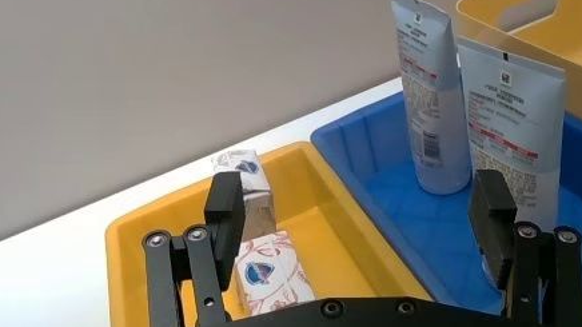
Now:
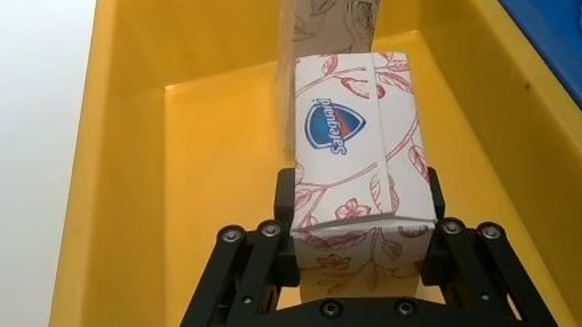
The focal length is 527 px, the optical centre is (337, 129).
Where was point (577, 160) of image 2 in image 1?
[388, 270]
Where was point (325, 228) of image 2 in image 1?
out of view
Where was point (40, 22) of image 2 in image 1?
[55, 252]
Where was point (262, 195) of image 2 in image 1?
out of view
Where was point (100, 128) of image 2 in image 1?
[123, 312]
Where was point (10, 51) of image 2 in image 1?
[36, 278]
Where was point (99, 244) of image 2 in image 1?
out of view
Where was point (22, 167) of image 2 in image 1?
out of view
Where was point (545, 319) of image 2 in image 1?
on the gripper
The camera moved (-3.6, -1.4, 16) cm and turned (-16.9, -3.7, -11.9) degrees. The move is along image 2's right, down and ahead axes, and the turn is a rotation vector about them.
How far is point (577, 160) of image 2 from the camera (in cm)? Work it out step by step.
Same point in image 1: (388, 270)
Lens distortion: small
Without the rotation = (388, 270) rotated by (16.9, 3.7, 11.9) degrees = (407, 123)
Parallax in x = 407 − 577 = -170 px
Pixels from centre = 407 − 337 = 70 px
Depth = (focal length × move right − pixels from centre × move ahead) / parallax = (527 × (-3.6) − 70 × 16) / (-170) = (-1897.2 − 1120) / (-170) = -3017.2 / (-170) = 17.7 cm
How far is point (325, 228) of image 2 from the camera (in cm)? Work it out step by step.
Same point in image 1: out of view, so can't triangulate
Depth by eye ≈ 14.3 cm
